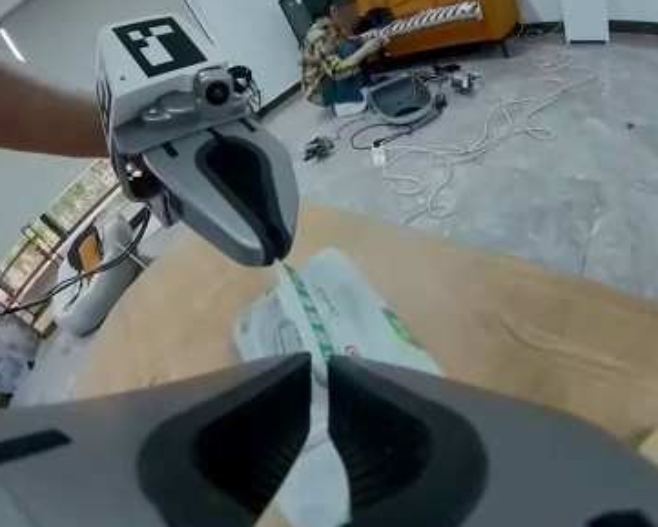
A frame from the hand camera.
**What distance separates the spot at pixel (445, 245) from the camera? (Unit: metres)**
0.24 m

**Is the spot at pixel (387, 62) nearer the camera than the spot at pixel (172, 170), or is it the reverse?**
the spot at pixel (172, 170)

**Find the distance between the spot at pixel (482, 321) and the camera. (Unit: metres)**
0.18 m

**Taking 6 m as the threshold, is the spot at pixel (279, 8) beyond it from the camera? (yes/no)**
no

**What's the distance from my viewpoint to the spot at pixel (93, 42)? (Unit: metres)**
1.63 m

